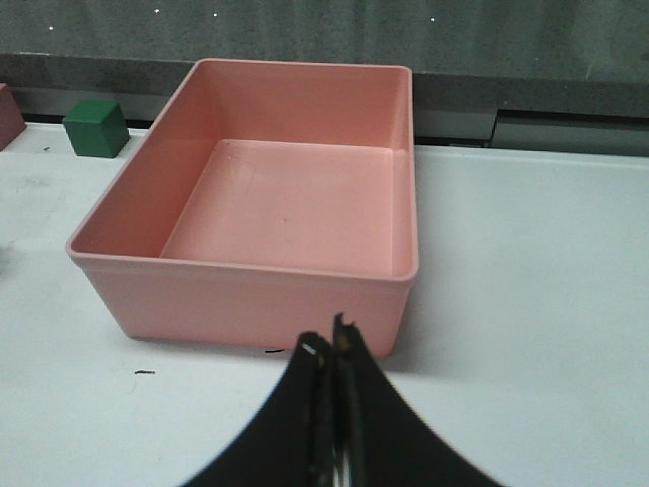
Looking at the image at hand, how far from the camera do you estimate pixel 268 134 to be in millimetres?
613

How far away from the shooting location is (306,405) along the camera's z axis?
3.20 inches

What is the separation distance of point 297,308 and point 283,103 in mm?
308

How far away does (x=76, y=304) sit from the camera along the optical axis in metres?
0.437

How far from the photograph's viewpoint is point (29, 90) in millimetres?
638

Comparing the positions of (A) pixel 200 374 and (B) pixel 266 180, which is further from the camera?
(B) pixel 266 180

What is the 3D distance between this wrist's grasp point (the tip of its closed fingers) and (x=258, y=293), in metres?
0.233

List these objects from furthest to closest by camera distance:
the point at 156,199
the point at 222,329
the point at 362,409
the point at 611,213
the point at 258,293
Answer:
the point at 611,213, the point at 156,199, the point at 222,329, the point at 258,293, the point at 362,409

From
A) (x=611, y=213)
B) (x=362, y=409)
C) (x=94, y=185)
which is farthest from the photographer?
(x=94, y=185)

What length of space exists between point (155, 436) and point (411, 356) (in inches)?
7.71

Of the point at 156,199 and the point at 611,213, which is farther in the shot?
the point at 611,213

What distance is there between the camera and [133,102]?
0.628 meters

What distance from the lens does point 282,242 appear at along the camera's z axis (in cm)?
48.6

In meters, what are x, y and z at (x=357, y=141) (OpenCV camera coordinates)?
(0.044, -0.109, 0.606)

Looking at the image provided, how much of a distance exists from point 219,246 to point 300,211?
0.093 meters

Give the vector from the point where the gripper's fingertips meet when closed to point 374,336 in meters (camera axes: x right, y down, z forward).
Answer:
(0.036, 0.045, 0.252)

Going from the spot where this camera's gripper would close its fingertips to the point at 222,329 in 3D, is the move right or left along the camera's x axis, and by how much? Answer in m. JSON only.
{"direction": "left", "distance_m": 0.078}

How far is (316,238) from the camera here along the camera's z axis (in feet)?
1.607

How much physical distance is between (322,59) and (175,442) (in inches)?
17.09

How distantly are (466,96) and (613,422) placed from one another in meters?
0.359

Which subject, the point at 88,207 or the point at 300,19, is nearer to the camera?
the point at 88,207

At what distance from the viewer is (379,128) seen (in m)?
0.590

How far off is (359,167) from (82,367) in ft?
1.138

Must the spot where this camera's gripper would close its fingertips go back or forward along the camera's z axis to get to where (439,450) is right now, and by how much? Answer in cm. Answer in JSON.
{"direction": "back", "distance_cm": 4.8}

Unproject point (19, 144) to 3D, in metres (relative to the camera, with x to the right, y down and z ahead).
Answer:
(-0.375, -0.108, 0.627)

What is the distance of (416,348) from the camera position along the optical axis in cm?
40.0

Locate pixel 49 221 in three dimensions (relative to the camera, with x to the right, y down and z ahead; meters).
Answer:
(-0.280, -0.010, 0.519)
